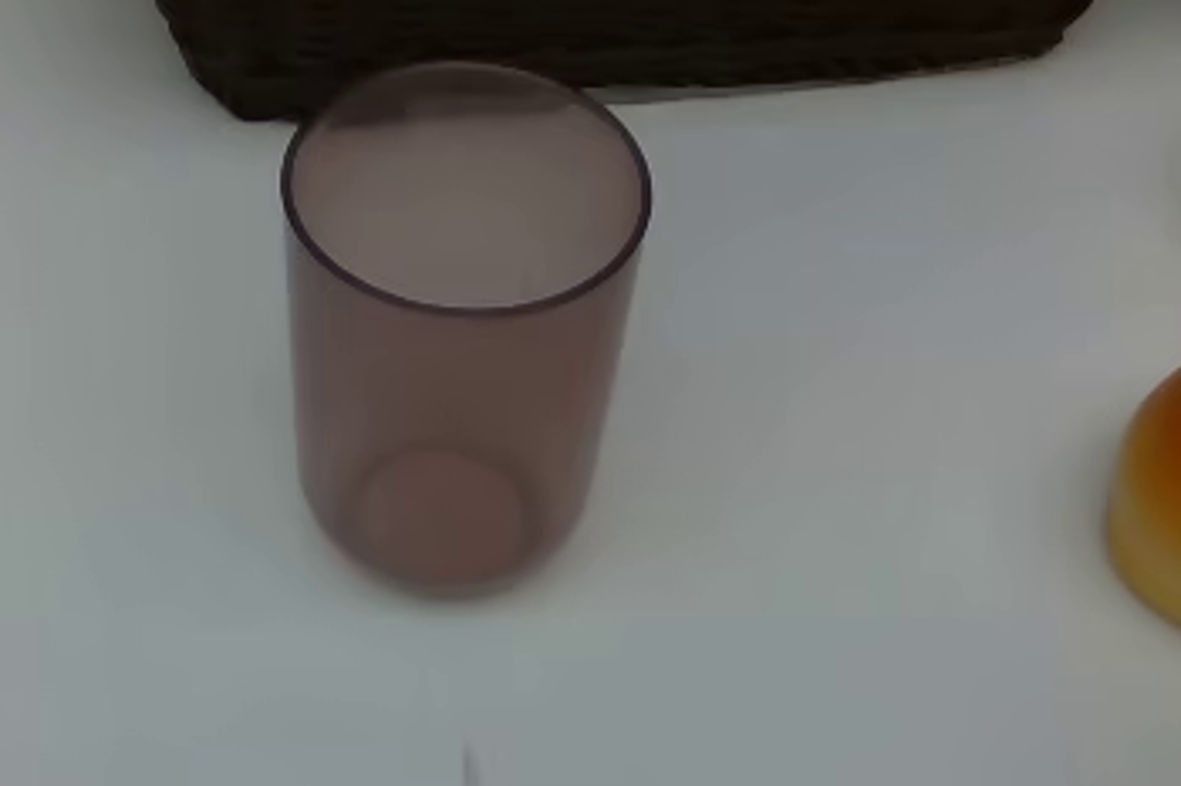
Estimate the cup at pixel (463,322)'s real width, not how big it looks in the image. Close to 64 mm.
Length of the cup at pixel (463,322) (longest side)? Roughly 107 mm.
